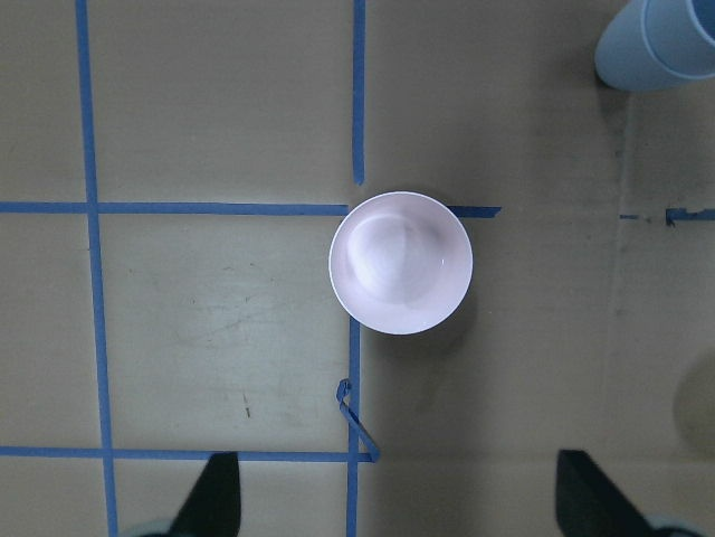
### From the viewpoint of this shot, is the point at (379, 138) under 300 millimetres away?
No

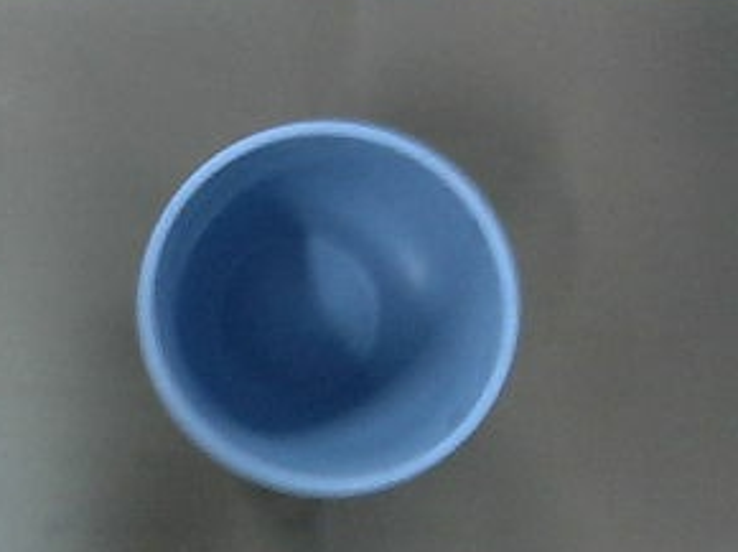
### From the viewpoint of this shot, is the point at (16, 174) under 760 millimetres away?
Yes

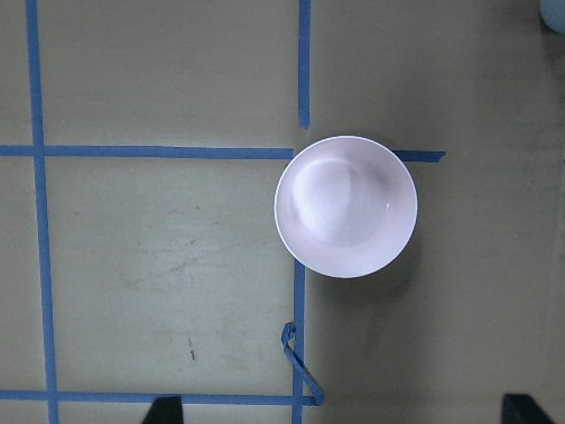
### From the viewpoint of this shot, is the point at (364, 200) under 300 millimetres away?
No

